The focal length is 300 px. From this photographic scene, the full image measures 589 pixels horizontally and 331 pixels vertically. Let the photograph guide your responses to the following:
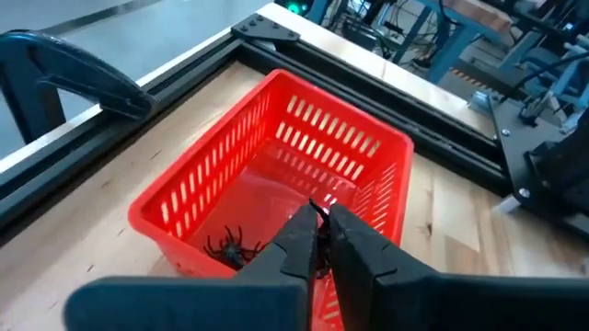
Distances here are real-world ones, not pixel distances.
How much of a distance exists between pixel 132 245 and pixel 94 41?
182.1cm

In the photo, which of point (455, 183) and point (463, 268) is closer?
point (463, 268)

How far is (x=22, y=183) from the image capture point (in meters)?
0.154

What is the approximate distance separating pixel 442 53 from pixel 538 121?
0.929 meters

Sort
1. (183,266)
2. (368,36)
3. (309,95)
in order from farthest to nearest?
(368,36), (309,95), (183,266)

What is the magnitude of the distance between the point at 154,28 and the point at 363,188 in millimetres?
1987

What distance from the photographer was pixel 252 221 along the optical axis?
0.195 m

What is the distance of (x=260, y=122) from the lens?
0.731 feet

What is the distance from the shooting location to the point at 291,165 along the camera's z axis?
9.38 inches

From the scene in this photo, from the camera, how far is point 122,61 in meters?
1.512

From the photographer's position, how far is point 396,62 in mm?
2200

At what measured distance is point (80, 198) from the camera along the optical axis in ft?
0.559

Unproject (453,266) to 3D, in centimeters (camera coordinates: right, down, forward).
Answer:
(12.1, 7.6, 22.7)

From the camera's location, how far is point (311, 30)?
424mm

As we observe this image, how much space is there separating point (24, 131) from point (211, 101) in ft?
0.453

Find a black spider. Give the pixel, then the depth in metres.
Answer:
(232, 248), 0.175 metres

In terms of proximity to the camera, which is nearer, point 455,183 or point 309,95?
point 309,95

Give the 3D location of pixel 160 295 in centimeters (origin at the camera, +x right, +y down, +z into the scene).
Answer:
(-1.6, 1.5, 3.4)
